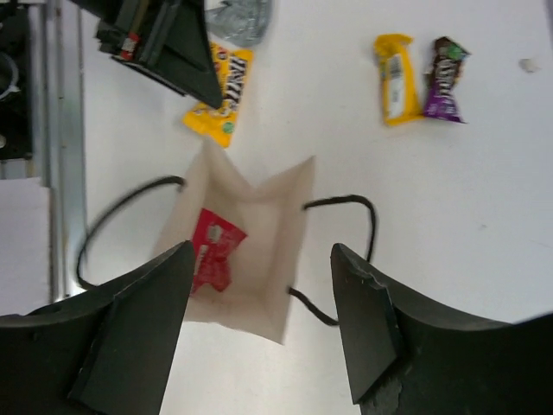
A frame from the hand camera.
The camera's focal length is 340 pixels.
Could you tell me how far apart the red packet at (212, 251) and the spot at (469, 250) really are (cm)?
I'd say 35.5cm.

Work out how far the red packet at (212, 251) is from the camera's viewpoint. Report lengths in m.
0.365m or so.

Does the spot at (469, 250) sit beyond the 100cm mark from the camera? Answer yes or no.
no

